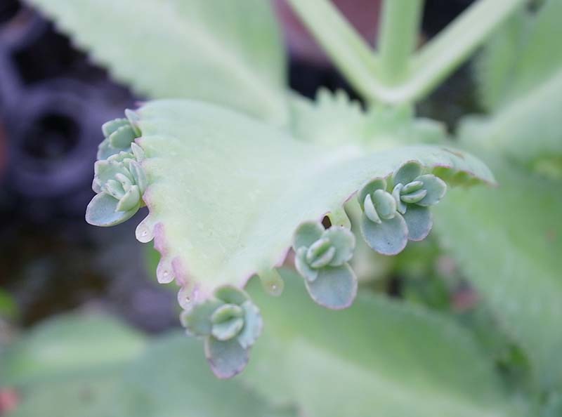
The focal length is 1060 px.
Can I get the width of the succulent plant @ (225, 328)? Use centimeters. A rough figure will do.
1
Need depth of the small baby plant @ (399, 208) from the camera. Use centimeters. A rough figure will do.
16
